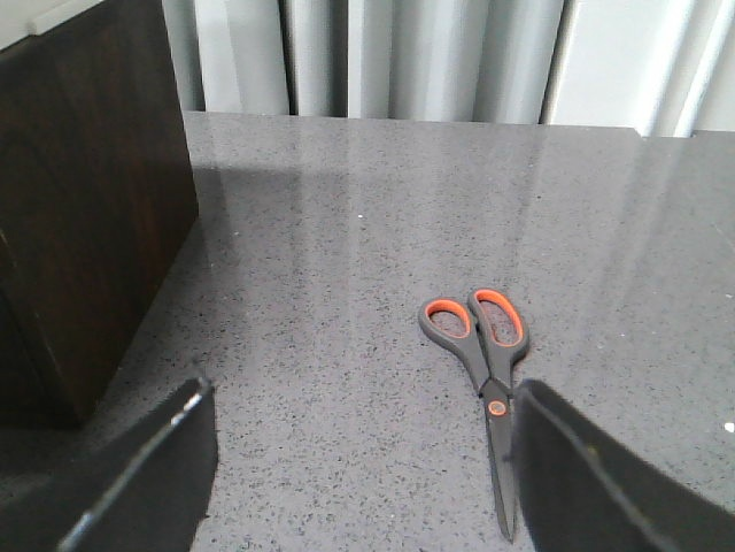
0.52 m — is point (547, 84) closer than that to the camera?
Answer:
nope
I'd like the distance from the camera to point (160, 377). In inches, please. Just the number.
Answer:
14.8
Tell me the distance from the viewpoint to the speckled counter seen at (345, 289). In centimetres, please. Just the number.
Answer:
45.7
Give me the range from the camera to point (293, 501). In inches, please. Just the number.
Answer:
12.2
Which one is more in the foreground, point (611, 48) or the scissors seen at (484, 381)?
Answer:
scissors seen at (484, 381)
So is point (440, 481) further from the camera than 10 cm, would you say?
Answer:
yep
